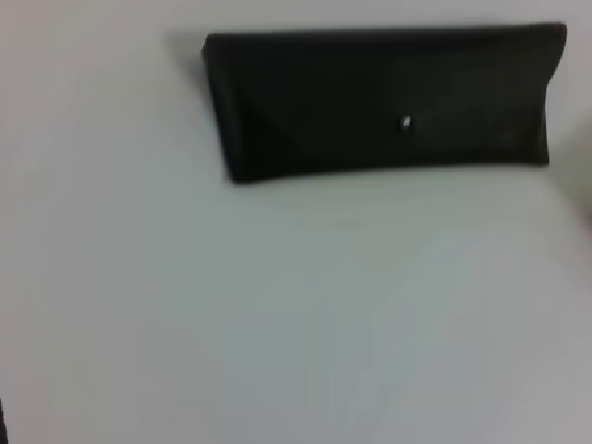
Prompt: How far away does the spot at pixel column 171, row 108 sit from the point where this was shot? Report lengths in inches. Format: JSON
Response: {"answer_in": 15.2}

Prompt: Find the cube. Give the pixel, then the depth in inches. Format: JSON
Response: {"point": null, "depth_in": null}

